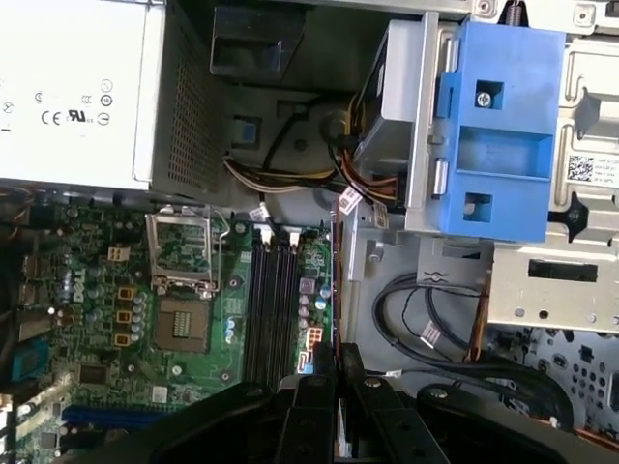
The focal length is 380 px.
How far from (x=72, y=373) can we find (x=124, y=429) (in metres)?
0.06

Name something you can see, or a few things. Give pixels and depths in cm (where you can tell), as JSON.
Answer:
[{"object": "ram", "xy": [336, 291]}, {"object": "blue bracket", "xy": [498, 127], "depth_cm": 14.6}]

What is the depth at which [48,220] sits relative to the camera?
29.0cm

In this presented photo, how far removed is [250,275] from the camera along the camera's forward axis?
11.58 inches

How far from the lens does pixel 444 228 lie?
0.491ft

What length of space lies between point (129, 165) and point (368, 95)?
0.13 metres

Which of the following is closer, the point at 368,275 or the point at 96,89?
the point at 96,89

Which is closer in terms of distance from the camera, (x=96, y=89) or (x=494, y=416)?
(x=494, y=416)

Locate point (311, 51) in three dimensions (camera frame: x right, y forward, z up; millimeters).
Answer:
(1, 217, 105)

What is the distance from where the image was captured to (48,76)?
155mm

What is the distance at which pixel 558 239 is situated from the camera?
15.7cm

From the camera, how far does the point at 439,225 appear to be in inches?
6.08

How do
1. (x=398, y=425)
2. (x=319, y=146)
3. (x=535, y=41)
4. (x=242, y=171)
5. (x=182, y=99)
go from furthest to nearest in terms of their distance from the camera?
(x=319, y=146) > (x=242, y=171) > (x=182, y=99) > (x=535, y=41) > (x=398, y=425)

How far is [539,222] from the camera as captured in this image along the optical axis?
14.7 centimetres

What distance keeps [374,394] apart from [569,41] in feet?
0.53

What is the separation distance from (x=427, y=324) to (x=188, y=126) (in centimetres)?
23.4

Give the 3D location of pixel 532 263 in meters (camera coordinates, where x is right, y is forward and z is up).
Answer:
(0.092, 0.157, -0.011)

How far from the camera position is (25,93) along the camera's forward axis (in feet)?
0.51
